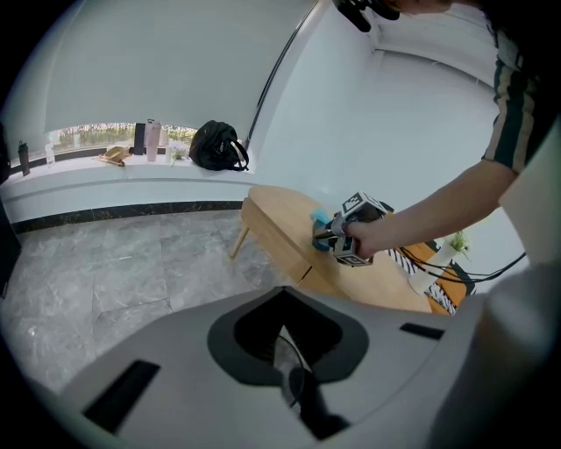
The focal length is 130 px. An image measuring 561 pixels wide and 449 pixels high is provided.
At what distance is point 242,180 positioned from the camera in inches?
43.06

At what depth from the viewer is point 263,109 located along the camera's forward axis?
957mm

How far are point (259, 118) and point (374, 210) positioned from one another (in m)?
1.240

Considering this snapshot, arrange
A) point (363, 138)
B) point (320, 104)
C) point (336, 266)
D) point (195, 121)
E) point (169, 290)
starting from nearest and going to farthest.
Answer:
1. point (336, 266)
2. point (169, 290)
3. point (195, 121)
4. point (320, 104)
5. point (363, 138)

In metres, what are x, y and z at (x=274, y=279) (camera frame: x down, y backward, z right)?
(0.341, -0.766, -0.033)

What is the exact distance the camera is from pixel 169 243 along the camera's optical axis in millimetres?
661

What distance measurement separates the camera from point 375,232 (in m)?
0.217

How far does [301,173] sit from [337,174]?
0.501 meters

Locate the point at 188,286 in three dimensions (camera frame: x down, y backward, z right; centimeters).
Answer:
(30.3, -52.4, -44.1)

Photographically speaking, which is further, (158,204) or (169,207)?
(169,207)

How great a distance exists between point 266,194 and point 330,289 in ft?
1.547

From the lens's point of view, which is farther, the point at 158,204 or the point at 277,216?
the point at 158,204

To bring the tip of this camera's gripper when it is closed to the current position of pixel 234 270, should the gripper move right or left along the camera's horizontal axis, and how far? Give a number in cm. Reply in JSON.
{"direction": "left", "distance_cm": 26.9}

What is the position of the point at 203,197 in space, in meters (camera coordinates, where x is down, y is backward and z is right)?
(-0.205, -0.977, -0.618)

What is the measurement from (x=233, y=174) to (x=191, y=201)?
400 mm

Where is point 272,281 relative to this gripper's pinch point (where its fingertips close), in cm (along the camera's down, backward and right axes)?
(29.5, -63.4, -5.6)

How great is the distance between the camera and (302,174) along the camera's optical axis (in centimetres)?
153.1

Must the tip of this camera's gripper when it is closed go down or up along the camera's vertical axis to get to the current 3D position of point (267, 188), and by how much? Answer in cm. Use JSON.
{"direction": "up", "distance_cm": 24.1}

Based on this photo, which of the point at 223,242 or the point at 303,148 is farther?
the point at 303,148

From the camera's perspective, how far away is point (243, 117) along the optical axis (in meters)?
0.959

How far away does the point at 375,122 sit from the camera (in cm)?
111.8

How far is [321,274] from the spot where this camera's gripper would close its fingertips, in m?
0.253

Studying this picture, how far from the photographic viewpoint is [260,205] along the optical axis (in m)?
0.487

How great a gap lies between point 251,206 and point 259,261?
453mm

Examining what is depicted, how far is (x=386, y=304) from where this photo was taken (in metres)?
0.282

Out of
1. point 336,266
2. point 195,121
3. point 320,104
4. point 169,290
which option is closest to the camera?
point 336,266

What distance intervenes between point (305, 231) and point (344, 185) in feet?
4.552
